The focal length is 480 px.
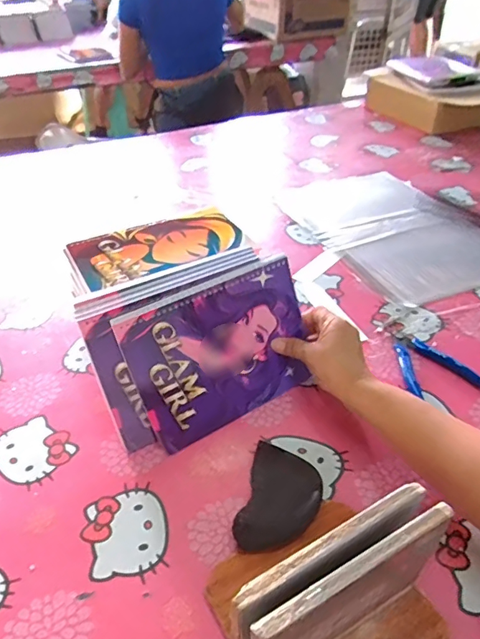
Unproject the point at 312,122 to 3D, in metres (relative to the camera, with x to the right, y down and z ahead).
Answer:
(0.184, -0.506, 1.276)

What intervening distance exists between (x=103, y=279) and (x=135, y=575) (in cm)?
29.7

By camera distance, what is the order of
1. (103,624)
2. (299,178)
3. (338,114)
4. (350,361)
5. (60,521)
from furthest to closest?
1. (338,114)
2. (299,178)
3. (350,361)
4. (60,521)
5. (103,624)

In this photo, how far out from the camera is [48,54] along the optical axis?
2.12 metres

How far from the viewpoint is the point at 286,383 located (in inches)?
21.46

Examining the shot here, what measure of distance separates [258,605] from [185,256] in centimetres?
38.2

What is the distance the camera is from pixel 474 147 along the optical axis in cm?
109.2

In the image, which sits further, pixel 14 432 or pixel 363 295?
pixel 363 295

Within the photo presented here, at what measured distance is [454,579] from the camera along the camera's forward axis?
384 mm

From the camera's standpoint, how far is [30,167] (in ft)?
3.52

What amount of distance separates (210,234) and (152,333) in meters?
0.18

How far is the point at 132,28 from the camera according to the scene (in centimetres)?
167.0

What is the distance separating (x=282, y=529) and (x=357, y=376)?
0.522 ft

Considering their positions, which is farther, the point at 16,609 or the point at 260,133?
the point at 260,133

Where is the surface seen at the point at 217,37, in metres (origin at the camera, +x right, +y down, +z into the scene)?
(-0.082, -0.981, 1.728)

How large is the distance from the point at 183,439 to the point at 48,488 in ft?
0.46

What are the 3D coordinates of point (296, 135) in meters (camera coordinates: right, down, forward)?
(0.141, -0.463, 1.250)

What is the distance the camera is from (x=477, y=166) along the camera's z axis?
1.01 m

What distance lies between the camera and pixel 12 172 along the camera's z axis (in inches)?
41.87

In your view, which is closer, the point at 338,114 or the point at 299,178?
the point at 299,178

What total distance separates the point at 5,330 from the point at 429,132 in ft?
3.48

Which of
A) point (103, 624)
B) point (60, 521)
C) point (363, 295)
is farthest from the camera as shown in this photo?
point (363, 295)

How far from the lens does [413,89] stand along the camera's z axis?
3.893 ft
